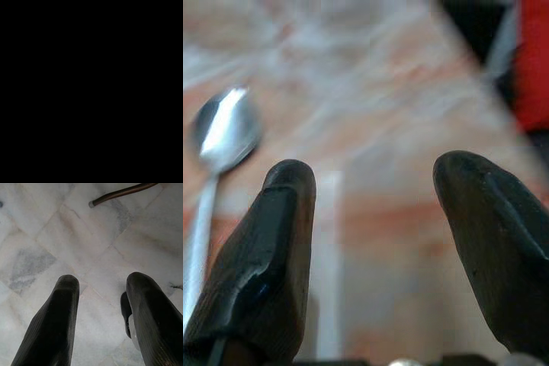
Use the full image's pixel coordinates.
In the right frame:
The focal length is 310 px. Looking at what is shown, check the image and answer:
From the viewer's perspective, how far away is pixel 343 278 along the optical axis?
0.136m

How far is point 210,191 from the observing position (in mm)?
161

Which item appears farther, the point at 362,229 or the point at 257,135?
the point at 257,135

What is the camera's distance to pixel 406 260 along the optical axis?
0.143 metres

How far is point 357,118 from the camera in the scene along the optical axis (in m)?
0.222

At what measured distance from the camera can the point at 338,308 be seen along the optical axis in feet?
0.416

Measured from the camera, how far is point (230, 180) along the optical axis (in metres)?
0.171

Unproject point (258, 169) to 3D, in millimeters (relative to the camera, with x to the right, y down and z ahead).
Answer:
(-64, -8, 179)

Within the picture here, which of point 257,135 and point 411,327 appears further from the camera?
point 257,135

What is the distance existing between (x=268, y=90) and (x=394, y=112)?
0.104m

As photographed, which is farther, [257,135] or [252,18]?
[252,18]

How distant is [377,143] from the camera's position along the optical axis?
0.663ft

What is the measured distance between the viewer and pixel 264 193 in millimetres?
73

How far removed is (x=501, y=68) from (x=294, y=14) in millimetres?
748

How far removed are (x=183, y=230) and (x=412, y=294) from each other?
11.4cm

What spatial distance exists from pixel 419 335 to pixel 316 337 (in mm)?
40

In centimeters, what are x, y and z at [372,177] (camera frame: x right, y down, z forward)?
(0.3, -0.3, 18.1)
